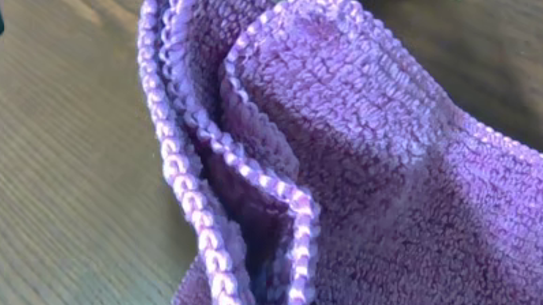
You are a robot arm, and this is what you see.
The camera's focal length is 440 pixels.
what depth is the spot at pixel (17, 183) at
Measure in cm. It's 22.7 cm away.
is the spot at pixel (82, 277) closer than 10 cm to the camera No.
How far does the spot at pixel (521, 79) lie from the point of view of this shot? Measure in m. Roughly 0.179 m from the viewpoint.
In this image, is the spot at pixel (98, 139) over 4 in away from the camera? Yes.
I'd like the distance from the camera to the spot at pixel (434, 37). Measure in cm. It's 19.7 cm away.
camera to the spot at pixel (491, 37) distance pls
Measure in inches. The camera is 7.5 in from the spot at pixel (491, 37).
